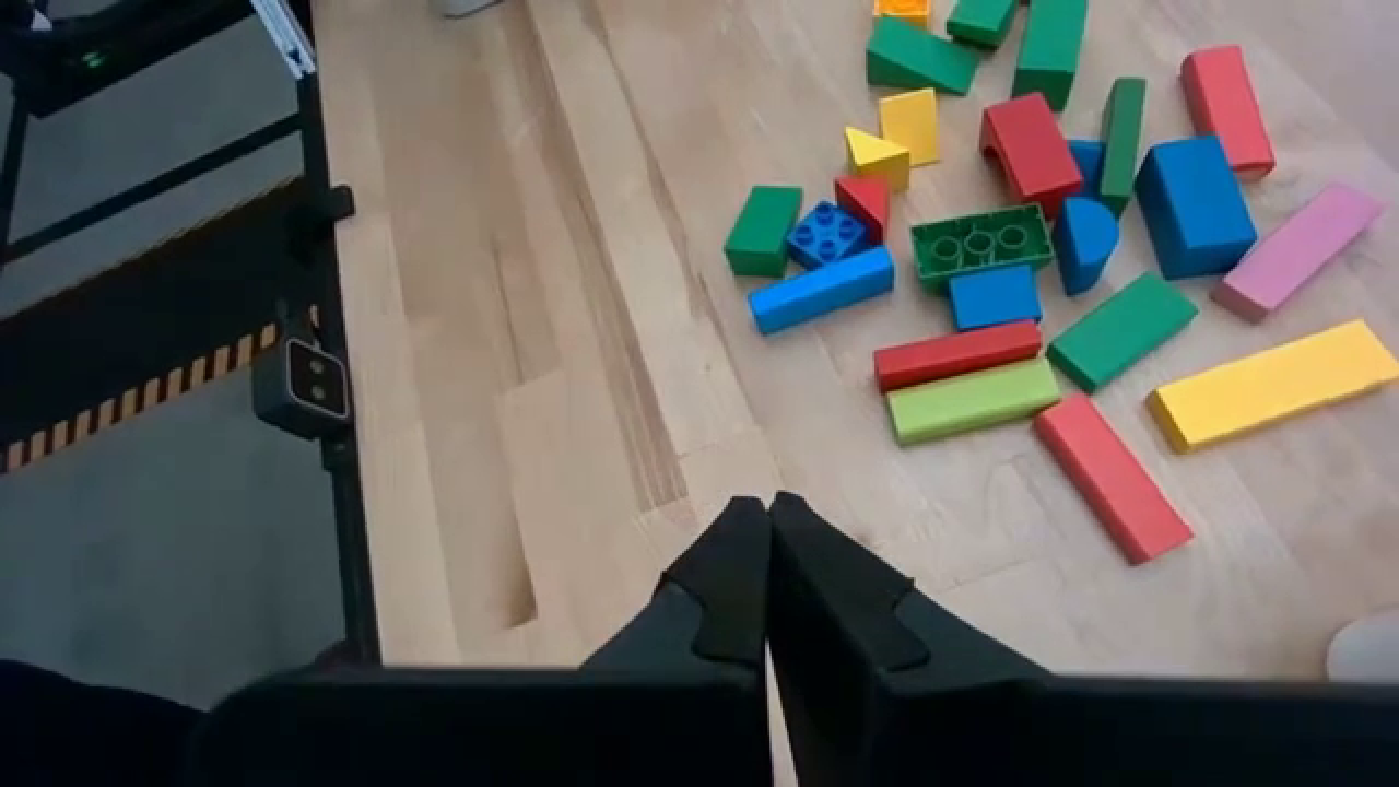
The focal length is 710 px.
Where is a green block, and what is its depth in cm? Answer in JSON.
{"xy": [1148, 313], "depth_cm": 32.8}
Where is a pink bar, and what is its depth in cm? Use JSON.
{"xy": [1295, 252], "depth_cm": 32.2}
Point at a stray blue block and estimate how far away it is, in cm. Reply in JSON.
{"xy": [1203, 230], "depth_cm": 32.0}
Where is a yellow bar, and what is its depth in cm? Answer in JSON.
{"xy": [1334, 363], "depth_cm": 30.0}
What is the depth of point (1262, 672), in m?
0.279
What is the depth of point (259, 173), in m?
1.980
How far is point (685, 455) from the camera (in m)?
0.373
